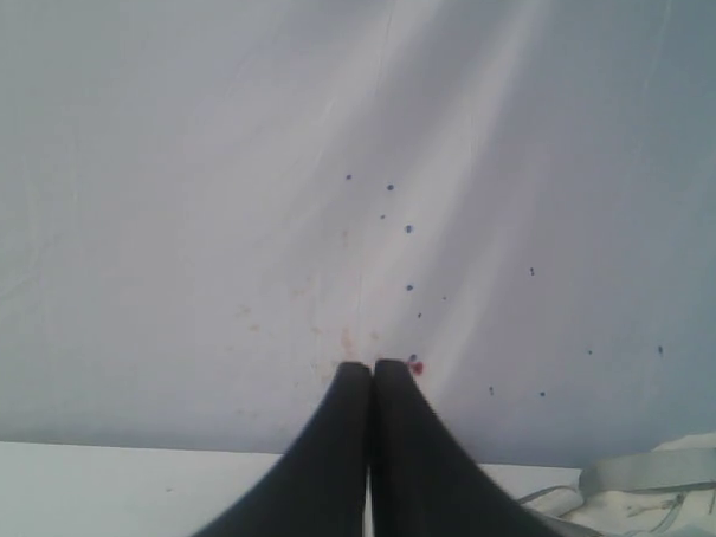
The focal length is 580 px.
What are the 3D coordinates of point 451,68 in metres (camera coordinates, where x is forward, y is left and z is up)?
(0.739, -0.120, 0.258)

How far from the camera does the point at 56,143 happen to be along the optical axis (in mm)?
766

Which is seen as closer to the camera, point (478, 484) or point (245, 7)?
point (478, 484)

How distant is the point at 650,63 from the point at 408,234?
372mm

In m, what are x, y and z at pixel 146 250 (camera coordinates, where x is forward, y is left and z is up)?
(0.812, 0.293, 0.026)

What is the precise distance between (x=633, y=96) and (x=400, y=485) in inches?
30.86

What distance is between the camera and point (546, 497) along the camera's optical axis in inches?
27.64

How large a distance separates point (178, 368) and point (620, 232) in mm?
650

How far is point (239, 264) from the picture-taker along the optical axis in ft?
2.69

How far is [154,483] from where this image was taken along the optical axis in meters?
0.77

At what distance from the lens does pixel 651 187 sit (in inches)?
30.22

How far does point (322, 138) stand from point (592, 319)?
453 mm

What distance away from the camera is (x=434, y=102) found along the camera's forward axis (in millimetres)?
753

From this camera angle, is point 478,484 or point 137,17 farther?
point 137,17

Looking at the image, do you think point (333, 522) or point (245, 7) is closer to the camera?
point (333, 522)

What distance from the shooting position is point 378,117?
763 millimetres

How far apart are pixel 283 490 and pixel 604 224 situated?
2.607 ft

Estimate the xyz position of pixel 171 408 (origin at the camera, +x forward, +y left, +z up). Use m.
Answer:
(0.879, 0.276, -0.206)

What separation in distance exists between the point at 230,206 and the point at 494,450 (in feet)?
1.73

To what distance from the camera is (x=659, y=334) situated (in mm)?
825

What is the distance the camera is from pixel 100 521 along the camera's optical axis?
0.69 meters
